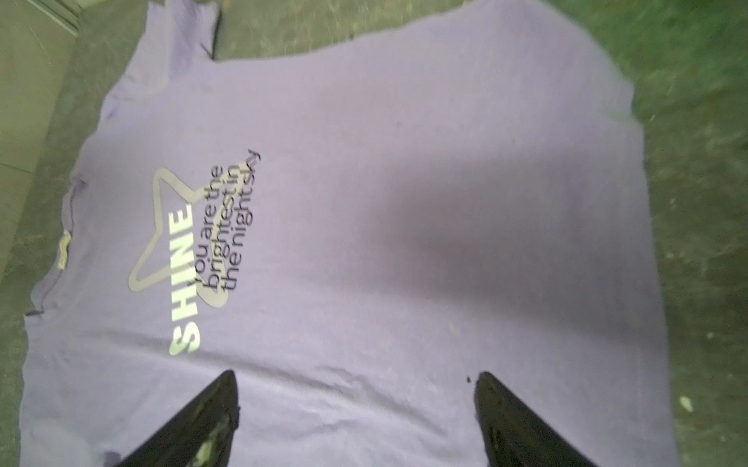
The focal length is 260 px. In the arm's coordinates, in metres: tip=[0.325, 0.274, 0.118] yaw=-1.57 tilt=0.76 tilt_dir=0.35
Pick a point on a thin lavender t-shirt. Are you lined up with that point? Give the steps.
Thin lavender t-shirt: pixel (359, 221)
Spot straight below the gripper: (401, 340)
Error right in the picture ≈ -0.031 m
Error up in the picture ≈ 0.088 m
Picture right, in the arm's axes = (cos(yaw), sin(yaw)) = (cos(-1.57), sin(-1.57)) = (0.001, -1.000)
Picture up, in the arm's axes = (-sin(yaw), cos(yaw)) = (1.000, 0.001)
Move = error right × picture right + error up × picture up = -0.031 × (0.001, -1.000) + 0.088 × (1.000, 0.001) = (0.088, 0.031) m
New position = tip + move = (0.325, 0.274) + (0.088, 0.031) = (0.413, 0.305) m
Distance to move = √(0.088² + 0.031²) = 0.093 m
Lined up (within 0.02 m)? 0.093 ≥ 0.02, so no
